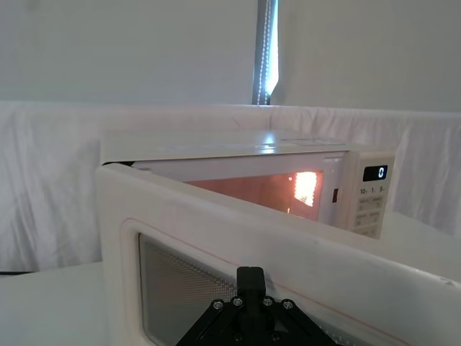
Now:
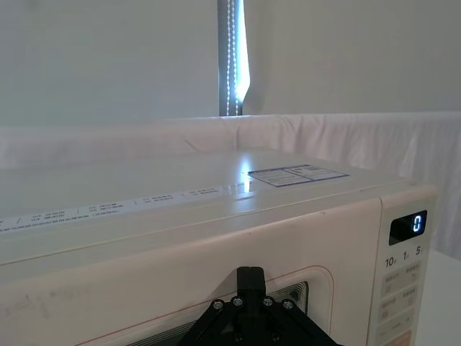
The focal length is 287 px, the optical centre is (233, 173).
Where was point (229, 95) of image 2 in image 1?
[260, 89]
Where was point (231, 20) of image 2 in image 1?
[267, 30]
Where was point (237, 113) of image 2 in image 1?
[266, 103]
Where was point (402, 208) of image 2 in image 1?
[371, 161]
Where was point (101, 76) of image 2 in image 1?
[167, 70]
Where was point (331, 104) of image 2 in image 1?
[342, 100]
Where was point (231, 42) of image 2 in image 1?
[265, 47]
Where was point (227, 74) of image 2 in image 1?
[260, 72]
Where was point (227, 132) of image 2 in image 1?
[263, 117]
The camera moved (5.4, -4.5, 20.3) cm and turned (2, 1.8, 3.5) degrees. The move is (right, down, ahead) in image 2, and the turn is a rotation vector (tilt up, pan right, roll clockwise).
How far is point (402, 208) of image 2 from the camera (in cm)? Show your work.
In image 1: (371, 161)
Lens distortion: small
Without the rotation = (371, 161) rotated by (-2, -1.8, -3.5) degrees = (359, 163)
Shift in y = 163 - 208 = -45 px
Pixels from centre = 163 - 173 = -10 px
Depth = (focal length * move down - pixels from centre * move ahead) / shift = (287 * (-4.5) - (-10) * 20.3) / (-45) = (-1291.5 - (-203)) / (-45) = -1088.5 / (-45) = 24.2 cm
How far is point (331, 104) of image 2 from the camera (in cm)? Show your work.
In image 1: (342, 100)
Lens distortion: small
Without the rotation = (342, 100) rotated by (-2, -1.8, -3.5) degrees = (327, 105)
Shift in x = 327 - 331 = -4 px, too small to triangulate
Depth by eye ~ 85.4 cm
